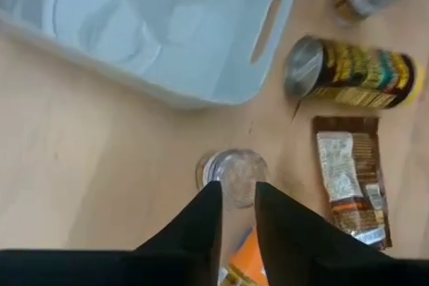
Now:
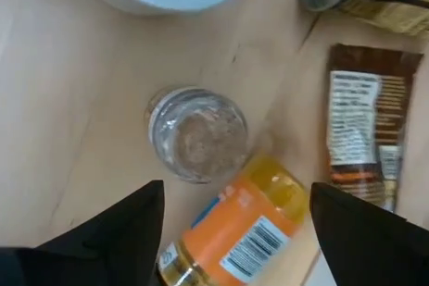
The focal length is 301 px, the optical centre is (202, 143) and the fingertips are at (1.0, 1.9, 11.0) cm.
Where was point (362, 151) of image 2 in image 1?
[351, 187]
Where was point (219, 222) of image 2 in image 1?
[254, 244]
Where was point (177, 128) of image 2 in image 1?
[225, 172]
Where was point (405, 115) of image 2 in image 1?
[378, 161]
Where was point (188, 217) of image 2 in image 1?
[232, 246]
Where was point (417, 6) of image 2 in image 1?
[359, 88]
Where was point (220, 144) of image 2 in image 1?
[254, 178]
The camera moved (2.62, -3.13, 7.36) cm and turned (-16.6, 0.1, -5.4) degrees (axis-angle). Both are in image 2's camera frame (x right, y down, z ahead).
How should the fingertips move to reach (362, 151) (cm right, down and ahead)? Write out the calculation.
Match in image 1: (351, 187)
Lens distortion: small
Corrected for the turn = (351, 187) rotated by (16.6, -0.1, 5.4) degrees = (349, 113)
Disparity in y = 113 - 151 = -38 px
Pixels from centre = 113 - 143 = -30 px
Depth = (focal length · move down - pixels from centre · move ahead) / disparity = (301 · (-3.13) - (-30) · 7.36) / (-38) = (-942.13 - (-220.8)) / (-38) = -721.33 / (-38) = 19.0 cm
Right of the camera = (x - centre x) · depth / focal length = (362 - 202) · 19.0 / 301 = 10.1 cm
Down from the camera = (y - centre y) · depth / focal length = (151 - 143) · 19.0 / 301 = 0.5 cm
Offset = (right, down, depth) - fingertips = (10.1, 0.5, 19.0) - (1.0, 1.9, 11.0) = (9.1, -1.4, 8.0) cm
Between the fingers? no
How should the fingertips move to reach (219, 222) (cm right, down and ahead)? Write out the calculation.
Match in image 1: (254, 244)
Lens distortion: small
Corrected for the turn = (254, 244) rotated by (16.6, -0.1, 5.4) degrees = (245, 157)
Disparity in y = 157 - 222 = -65 px
Pixels from centre = 157 - 143 = 14 px
Depth = (focal length · move down - pixels from centre · move ahead) / disparity = (301 · (-3.13) - 14 · 7.36) / (-65) = (-942.13 - 103.04) / (-65) = -1045.17 / (-65) = 16.1 cm
Right of the camera = (x - centre x) · depth / focal length = (219 - 202) · 16.1 / 301 = 0.9 cm
Down from the camera = (y - centre y) · depth / focal length = (222 - 143) · 16.1 / 301 = 4.2 cm
Offset = (right, down, depth) - fingertips = (0.9, 4.2, 16.1) - (1.0, 1.9, 11.0) = (-0.1, 2.3, 5.1) cm
Between the fingers? no
